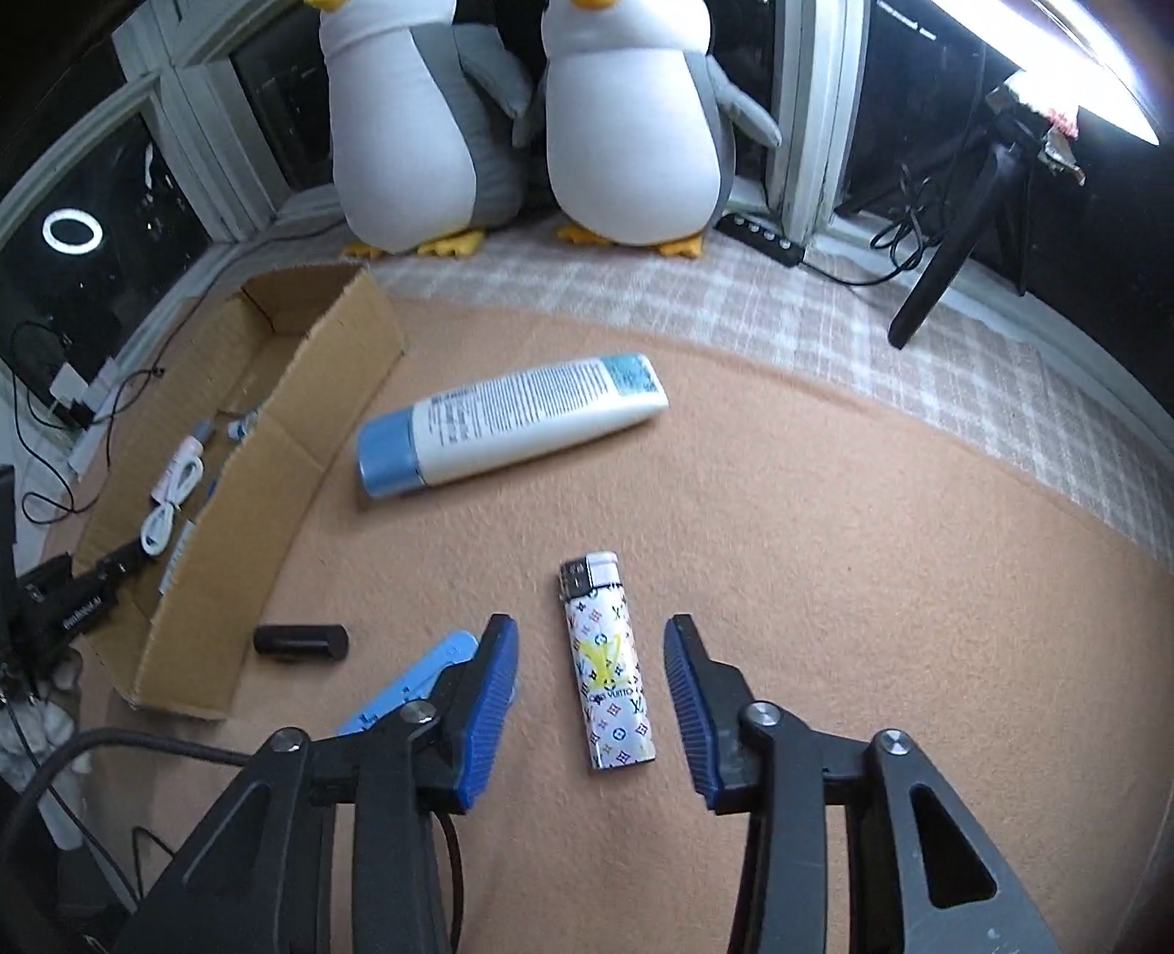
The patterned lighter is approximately 0.023 meters in width.
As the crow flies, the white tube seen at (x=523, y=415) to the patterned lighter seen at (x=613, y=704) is 0.122 meters.
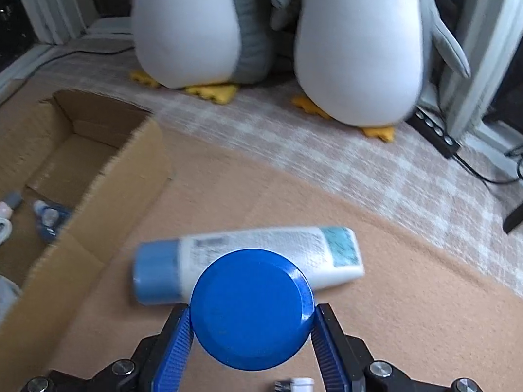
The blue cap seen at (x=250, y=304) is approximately 0.048 meters in width.
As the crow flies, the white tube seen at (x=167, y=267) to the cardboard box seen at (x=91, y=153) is 0.171 meters.
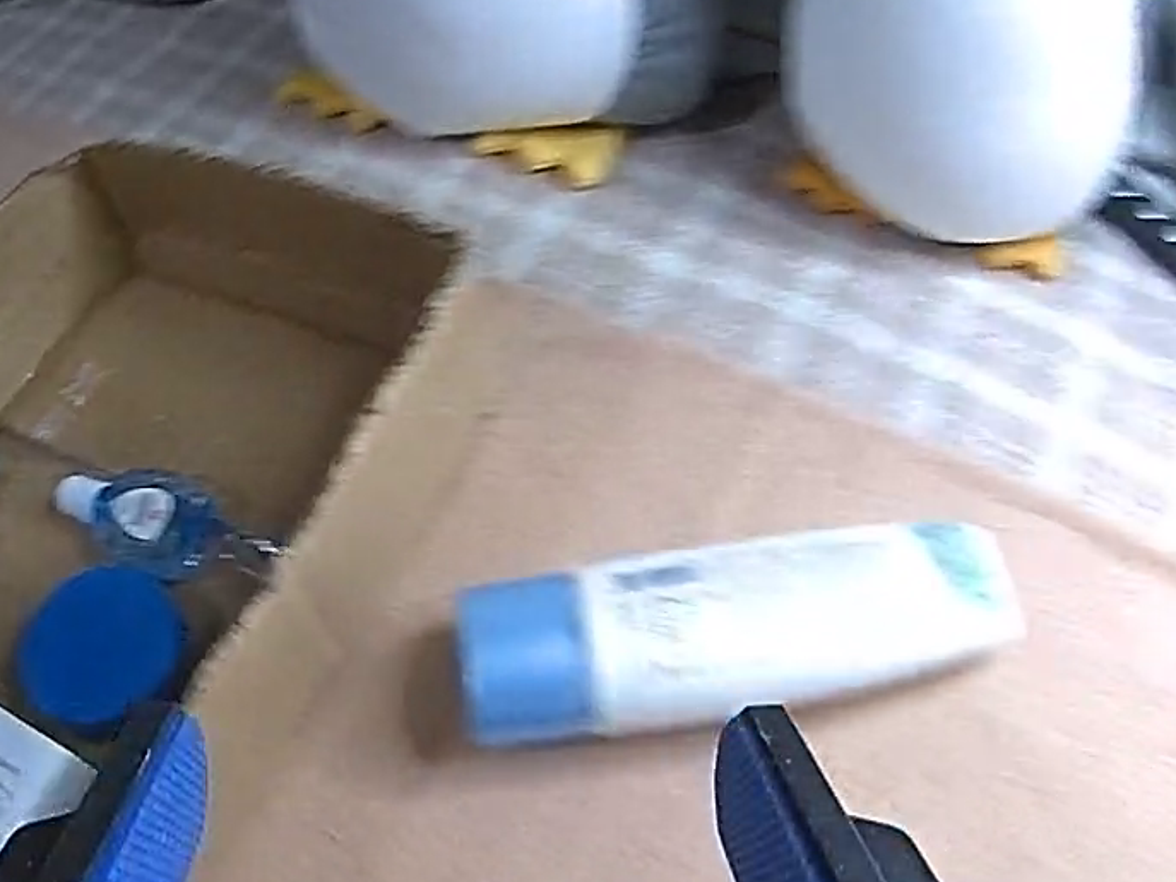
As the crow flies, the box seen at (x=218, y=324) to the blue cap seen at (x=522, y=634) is 0.169 meters.
